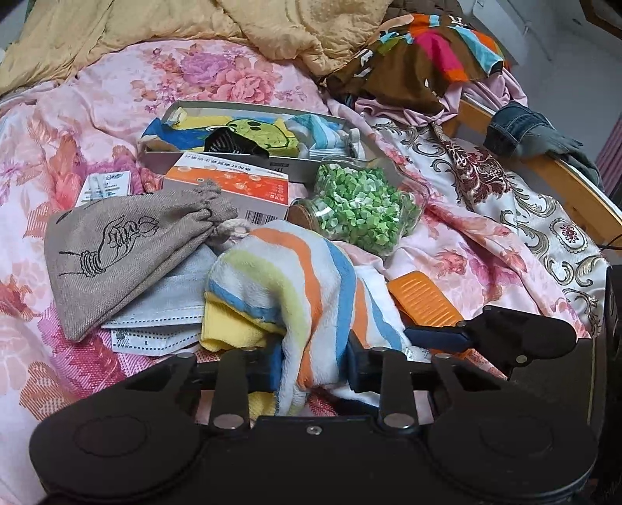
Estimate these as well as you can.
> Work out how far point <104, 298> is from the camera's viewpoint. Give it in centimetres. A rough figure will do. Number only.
12
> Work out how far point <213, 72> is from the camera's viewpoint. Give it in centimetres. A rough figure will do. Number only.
51
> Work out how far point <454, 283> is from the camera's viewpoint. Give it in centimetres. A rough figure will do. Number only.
30
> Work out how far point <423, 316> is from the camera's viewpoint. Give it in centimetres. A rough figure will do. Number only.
22
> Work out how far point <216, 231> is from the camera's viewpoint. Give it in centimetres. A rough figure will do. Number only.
18
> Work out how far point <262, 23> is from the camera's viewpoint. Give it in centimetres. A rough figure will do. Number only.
53
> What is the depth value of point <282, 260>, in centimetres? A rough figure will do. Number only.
14
